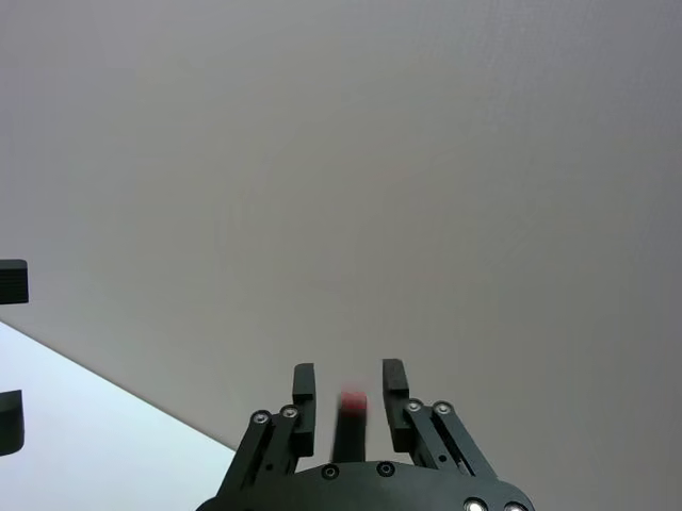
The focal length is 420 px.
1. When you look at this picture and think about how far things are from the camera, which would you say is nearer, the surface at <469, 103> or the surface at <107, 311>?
the surface at <469, 103>
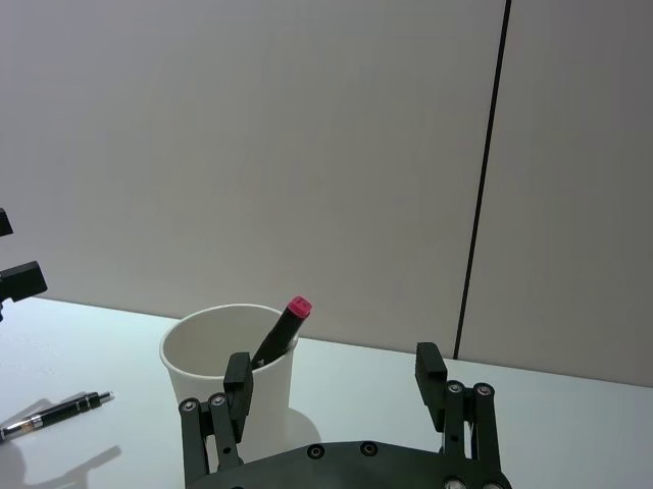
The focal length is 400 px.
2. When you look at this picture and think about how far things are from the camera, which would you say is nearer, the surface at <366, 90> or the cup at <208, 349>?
the cup at <208, 349>
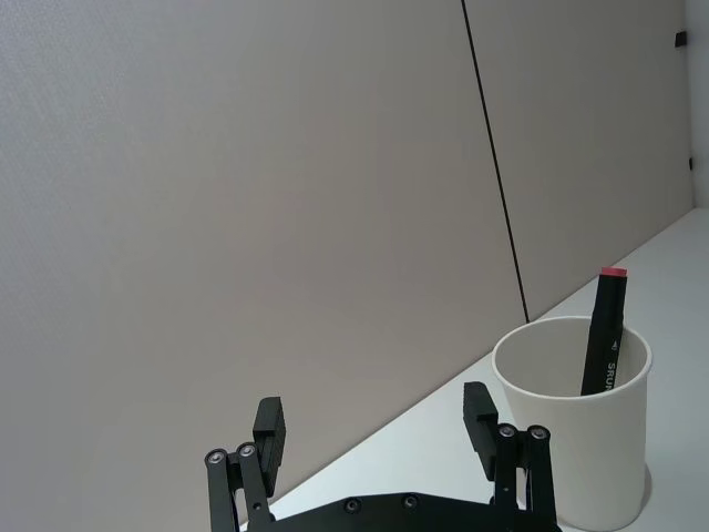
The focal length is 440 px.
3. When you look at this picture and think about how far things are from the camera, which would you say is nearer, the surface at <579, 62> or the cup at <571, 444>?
the cup at <571, 444>
